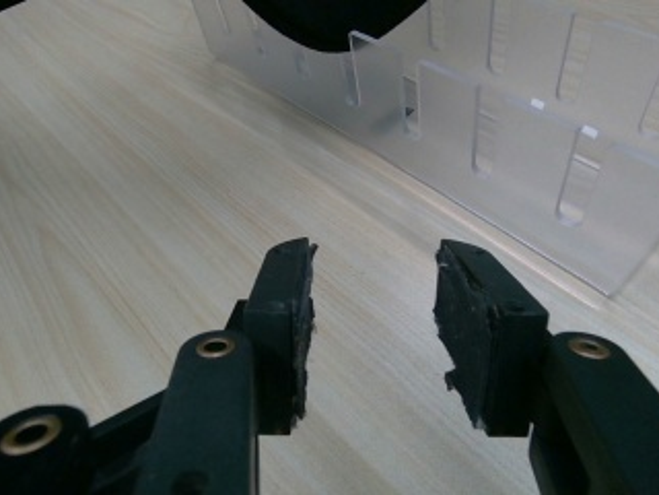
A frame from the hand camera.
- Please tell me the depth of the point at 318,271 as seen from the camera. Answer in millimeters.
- 205 millimeters
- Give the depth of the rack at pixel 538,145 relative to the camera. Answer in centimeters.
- 15.8 centimeters
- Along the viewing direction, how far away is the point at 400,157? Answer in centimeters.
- 22.9 centimeters
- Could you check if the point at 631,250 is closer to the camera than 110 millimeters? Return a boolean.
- false
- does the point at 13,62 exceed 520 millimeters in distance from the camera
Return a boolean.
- false
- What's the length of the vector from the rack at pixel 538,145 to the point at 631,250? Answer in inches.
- 2.0 inches
